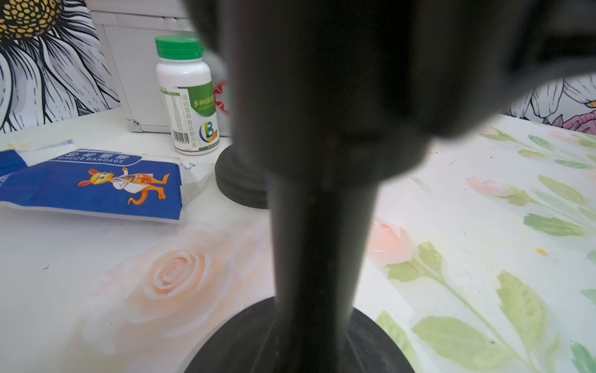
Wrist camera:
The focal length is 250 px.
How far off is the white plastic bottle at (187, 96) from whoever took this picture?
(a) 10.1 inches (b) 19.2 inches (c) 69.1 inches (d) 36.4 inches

(a) 10.1 inches

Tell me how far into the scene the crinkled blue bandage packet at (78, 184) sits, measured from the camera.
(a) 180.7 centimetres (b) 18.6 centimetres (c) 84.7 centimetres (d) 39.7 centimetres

(b) 18.6 centimetres

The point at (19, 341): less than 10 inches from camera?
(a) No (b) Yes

(b) Yes

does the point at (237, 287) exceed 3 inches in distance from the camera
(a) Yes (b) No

(a) Yes

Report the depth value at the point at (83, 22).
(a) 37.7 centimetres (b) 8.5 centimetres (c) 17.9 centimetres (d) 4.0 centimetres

(a) 37.7 centimetres

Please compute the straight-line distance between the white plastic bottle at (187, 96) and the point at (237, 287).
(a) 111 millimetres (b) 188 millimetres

(b) 188 millimetres

